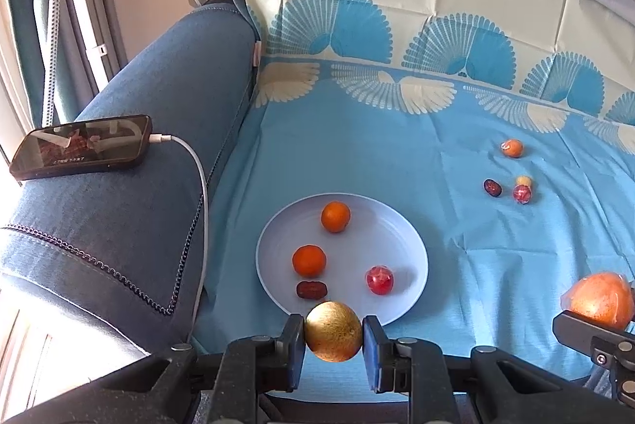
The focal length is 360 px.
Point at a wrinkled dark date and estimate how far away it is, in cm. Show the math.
Location: (311, 289)
Endpoints: (296, 290), (327, 290)
Span in pixels = 327 - 296 = 31 px
True span ≈ 3.4 cm
Distance = focal length × true span / span in pixels = 360 × 3.4 / 31 = 39.5 cm
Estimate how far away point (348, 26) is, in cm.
66.7
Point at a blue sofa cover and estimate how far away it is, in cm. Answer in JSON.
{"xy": [491, 300], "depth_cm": 41.2}
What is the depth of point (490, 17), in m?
0.639
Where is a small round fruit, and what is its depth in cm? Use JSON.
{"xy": [333, 331], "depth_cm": 14.1}
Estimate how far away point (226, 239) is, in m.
0.425
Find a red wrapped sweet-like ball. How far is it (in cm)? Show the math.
Location: (378, 279)
Endpoints: (380, 265), (380, 295)
Span in pixels = 295 - 265 = 30 px
True span ≈ 3.3 cm
Distance = focal length × true span / span in pixels = 360 × 3.3 / 30 = 39.6 cm
